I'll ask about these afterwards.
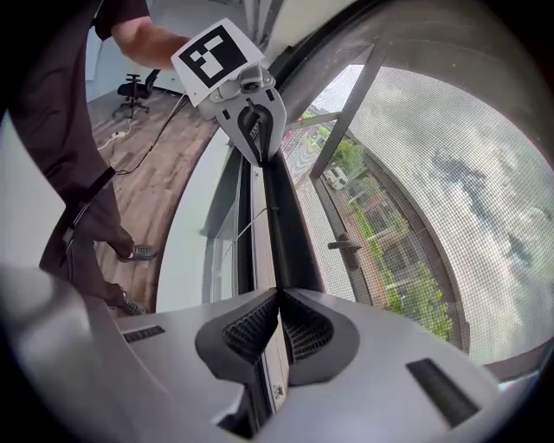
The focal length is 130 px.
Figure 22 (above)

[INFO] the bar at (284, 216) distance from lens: 13.9 cm.
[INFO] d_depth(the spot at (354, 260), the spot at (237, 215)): 8.1 cm.
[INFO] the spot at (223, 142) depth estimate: 189.0 cm.
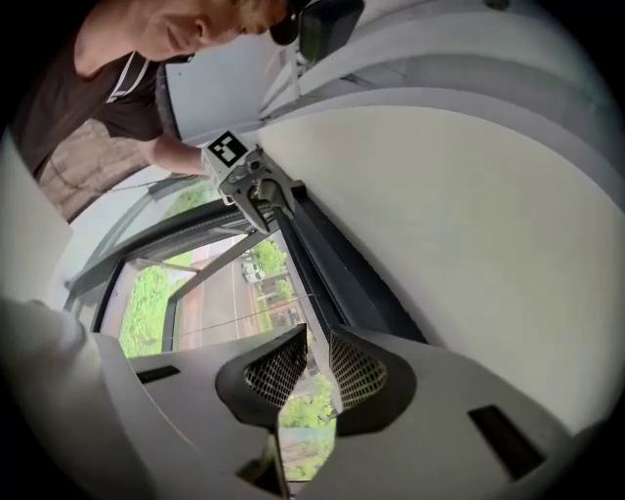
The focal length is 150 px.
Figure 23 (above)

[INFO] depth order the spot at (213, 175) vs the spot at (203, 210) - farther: The spot at (203, 210).
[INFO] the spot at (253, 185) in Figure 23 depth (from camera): 25.2 cm.
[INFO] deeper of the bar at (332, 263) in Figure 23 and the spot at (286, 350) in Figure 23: The bar at (332, 263) in Figure 23.
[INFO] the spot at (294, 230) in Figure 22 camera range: 12.9 cm.
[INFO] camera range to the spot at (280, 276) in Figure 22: 11.8 cm.
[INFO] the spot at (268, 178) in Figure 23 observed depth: 26.2 cm.
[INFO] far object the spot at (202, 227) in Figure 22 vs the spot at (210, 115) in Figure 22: The spot at (202, 227) in Figure 22.
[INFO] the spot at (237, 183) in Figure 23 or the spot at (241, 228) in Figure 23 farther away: The spot at (241, 228) in Figure 23.
